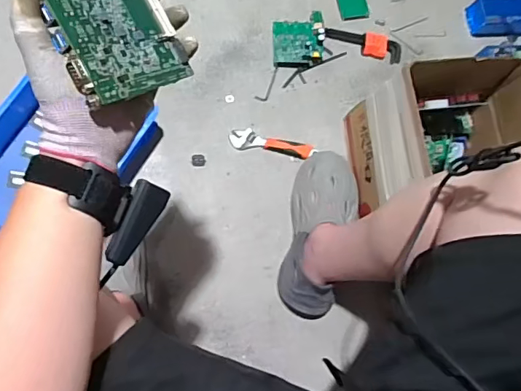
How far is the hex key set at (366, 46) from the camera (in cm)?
109.1
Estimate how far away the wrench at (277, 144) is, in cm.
101.7
